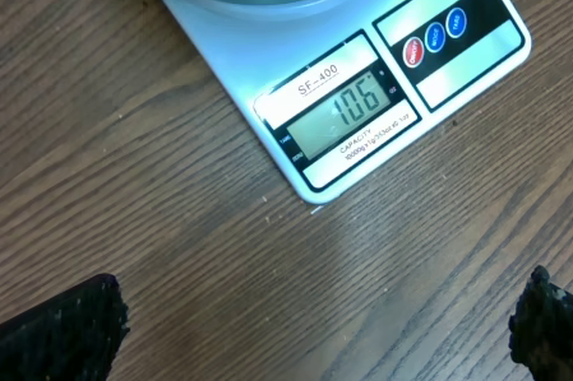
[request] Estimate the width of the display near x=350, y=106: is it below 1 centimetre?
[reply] No.
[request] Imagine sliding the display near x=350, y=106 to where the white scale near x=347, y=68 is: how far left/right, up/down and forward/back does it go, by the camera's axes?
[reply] Left by 0.1 centimetres, up by 1.9 centimetres, back by 0.0 centimetres.
